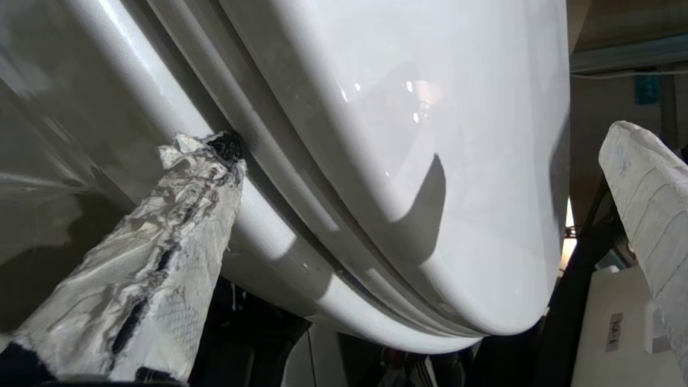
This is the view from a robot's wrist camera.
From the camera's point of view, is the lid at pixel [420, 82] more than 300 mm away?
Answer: No.
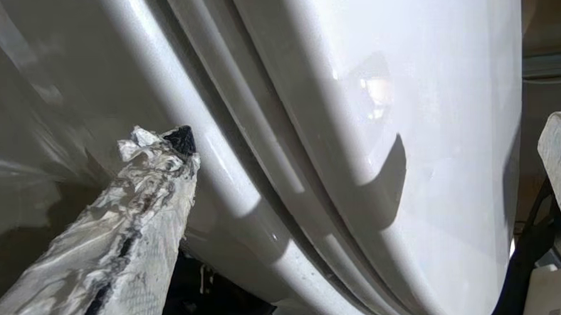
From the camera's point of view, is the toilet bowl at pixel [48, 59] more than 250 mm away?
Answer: No.
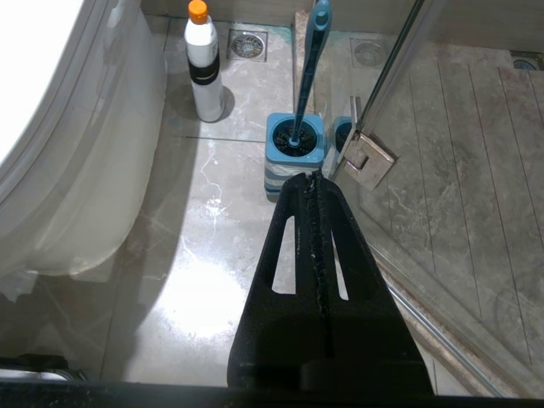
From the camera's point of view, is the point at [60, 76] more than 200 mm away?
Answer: Yes.
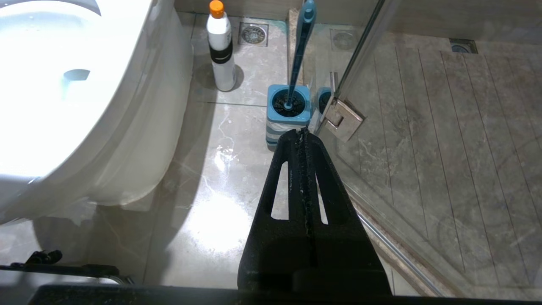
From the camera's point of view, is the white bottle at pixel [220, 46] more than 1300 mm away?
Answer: No.
